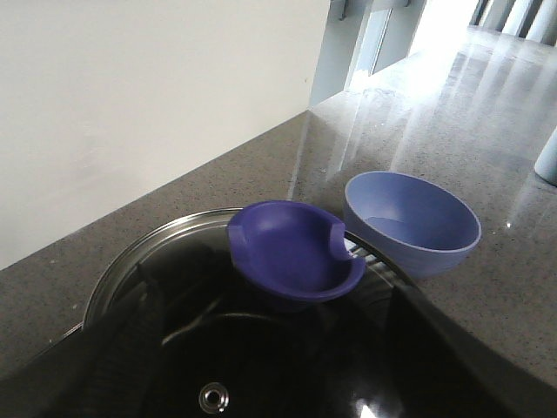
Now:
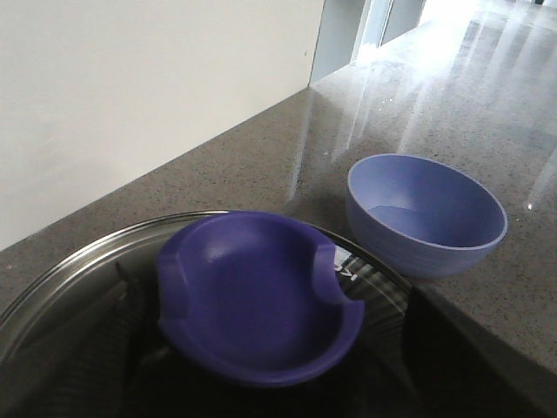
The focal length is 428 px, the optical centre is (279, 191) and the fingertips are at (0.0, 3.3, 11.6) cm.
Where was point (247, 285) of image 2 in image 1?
[283, 246]
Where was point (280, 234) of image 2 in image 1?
[306, 216]
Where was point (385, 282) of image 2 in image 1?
[378, 263]
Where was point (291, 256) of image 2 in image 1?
[313, 230]
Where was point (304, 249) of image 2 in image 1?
[323, 226]
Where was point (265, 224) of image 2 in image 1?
[295, 209]
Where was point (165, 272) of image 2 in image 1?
[233, 236]
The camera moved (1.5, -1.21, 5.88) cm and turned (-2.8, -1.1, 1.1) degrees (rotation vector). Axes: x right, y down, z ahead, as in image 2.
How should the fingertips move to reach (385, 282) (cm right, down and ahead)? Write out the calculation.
Same point in image 1: (378, 263)
Lens distortion: small
With the camera's turn undone = (378, 263) rotated by (2.8, 1.1, -1.1) degrees = (387, 240)
Parallax in y = 240 - 282 = -42 px
Pixels from centre = 240 - 191 = 49 px
Depth = (focal length · move down - pixels from centre · move ahead) / parallax = (428 · (-1.21) - 49 · 5.88) / (-42) = (-517.88 - 288.12) / (-42) = -806 / (-42) = 19.2 cm
Right of the camera = (x - centre x) · depth / focal length = (385 - 279) · 19.2 / 428 = 4.8 cm
Down from the camera = (y - centre y) · depth / focal length = (282 - 191) · 19.2 / 428 = 4.1 cm
Offset = (right, down, depth) - fingertips = (4.8, 4.1, 19.2) - (0.0, 3.3, 11.6) = (4.8, 0.8, 7.6) cm
Between the fingers? no
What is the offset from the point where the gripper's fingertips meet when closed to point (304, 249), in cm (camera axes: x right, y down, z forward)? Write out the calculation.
Same point in image 1: (323, 226)
Lens distortion: small
With the camera's turn undone = (323, 226) rotated by (2.8, 1.1, -1.1) degrees = (332, 204)
Parallax in y = 204 - 249 = -45 px
Pixels from centre = 204 - 191 = 13 px
Depth = (focal length · move down - pixels from centre · move ahead) / parallax = (428 · (-1.21) - 13 · 5.88) / (-45) = (-517.88 - 76.44) / (-45) = -594.32 / (-45) = 13.2 cm
Right of the camera = (x - centre x) · depth / focal length = (304 - 279) · 13.2 / 428 = 0.8 cm
Down from the camera = (y - centre y) · depth / focal length = (249 - 191) · 13.2 / 428 = 1.8 cm
Offset = (right, down, depth) - fingertips = (0.8, 1.8, 13.2) - (0.0, 3.3, 11.6) = (0.8, -1.5, 1.6) cm
Between the fingers? no
